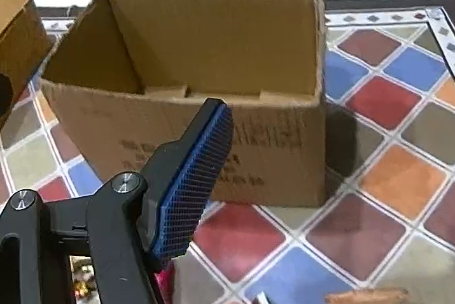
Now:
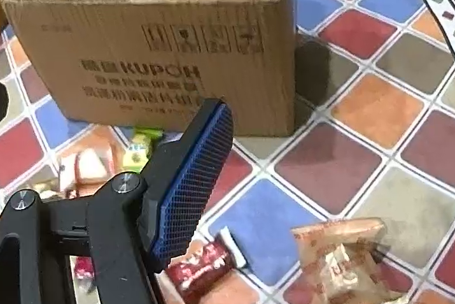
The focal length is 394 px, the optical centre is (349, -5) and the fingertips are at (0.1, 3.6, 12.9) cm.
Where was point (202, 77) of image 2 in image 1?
[241, 161]
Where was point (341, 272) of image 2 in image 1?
out of view
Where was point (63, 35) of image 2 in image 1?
[103, 119]
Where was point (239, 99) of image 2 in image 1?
[274, 175]
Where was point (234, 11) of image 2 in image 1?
[275, 114]
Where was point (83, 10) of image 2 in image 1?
[125, 102]
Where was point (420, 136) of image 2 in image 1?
[442, 206]
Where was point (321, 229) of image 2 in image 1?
[351, 296]
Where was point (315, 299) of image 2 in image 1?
out of view
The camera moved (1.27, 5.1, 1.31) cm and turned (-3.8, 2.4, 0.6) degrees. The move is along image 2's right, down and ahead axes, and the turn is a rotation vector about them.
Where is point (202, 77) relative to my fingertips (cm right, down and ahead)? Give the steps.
In image 1: (241, 161)
Lens distortion: too large to triangulate
Depth ~ 26.4 cm
Right of the camera ~ -10.5 cm
Down from the camera ~ 5.8 cm
Offset = (right, down, depth) - fingertips = (-10.5, 5.8, 26.4) - (0.1, 3.6, 12.9) = (-10.6, 2.2, 13.5) cm
Is that point where the fingertips would close? no
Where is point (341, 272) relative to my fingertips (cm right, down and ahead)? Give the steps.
In image 1: out of view, so can't triangulate
Depth ~ 19.7 cm
Right of the camera ~ -0.5 cm
Down from the camera ~ 16.8 cm
Offset = (right, down, depth) - fingertips = (-0.5, 16.8, 19.7) - (0.1, 3.6, 12.9) = (-0.6, 13.2, 6.8) cm
Is that point where the fingertips would close? no
